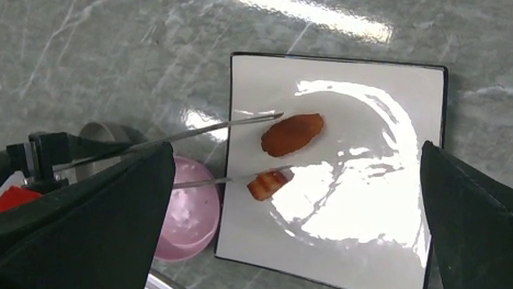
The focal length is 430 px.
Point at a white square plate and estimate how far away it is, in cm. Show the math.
Location: (343, 225)
Endpoints: (322, 282), (340, 60)
Size in the image = sqrt((340 - 322)^2 + (282 - 60)^2) = 223 px
Actual size ≈ 21.3 cm
Depth = focal length * actual size / size in the image = 430 * 21.3 / 223 = 41.1 cm
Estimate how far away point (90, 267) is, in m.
0.094
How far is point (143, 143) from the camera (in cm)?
51.2
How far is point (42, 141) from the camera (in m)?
0.279
